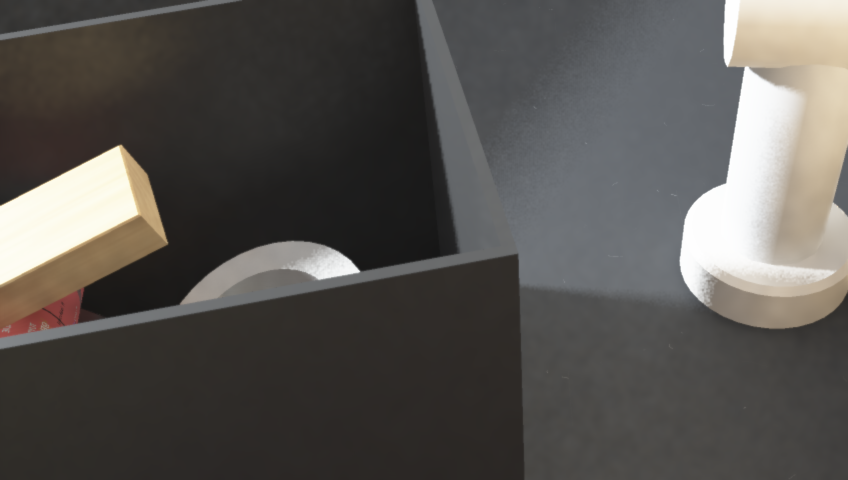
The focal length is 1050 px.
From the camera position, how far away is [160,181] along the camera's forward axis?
0.561 metres

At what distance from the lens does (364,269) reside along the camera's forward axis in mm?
633

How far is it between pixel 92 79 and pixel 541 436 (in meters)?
0.297

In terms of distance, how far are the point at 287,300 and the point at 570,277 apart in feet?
1.060

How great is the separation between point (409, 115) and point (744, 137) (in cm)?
17.8

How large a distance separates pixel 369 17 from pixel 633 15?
1.295 feet

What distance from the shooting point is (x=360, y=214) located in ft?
1.976

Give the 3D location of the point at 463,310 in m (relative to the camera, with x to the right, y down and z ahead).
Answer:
(0.014, 0.025, 0.378)

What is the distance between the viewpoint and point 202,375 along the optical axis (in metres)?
0.378

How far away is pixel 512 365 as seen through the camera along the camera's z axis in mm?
405

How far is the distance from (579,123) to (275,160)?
0.902 ft

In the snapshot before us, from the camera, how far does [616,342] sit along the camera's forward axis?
24.10 inches

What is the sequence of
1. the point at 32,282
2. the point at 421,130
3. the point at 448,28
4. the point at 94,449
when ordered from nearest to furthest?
1. the point at 94,449
2. the point at 32,282
3. the point at 421,130
4. the point at 448,28

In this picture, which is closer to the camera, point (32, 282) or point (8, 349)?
point (8, 349)

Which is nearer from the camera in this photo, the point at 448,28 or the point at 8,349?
the point at 8,349

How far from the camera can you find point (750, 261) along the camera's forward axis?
60.1 cm

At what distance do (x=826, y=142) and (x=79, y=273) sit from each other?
36.8cm

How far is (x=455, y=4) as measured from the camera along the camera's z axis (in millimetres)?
882

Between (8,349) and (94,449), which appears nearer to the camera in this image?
(8,349)

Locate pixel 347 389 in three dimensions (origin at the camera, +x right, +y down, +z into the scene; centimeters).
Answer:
(-2.9, 5.6, 39.8)

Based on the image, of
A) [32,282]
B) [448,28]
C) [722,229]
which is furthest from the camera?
[448,28]

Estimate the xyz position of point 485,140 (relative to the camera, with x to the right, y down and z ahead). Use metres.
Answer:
(0.044, -0.071, 0.753)

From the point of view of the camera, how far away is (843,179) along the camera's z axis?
69.4cm
